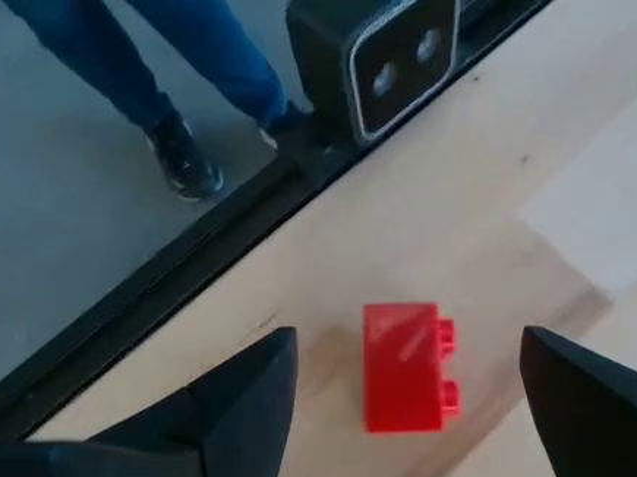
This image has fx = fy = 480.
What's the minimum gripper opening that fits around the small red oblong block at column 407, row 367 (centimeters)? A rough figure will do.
2cm

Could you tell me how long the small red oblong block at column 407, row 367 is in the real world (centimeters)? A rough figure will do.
3cm

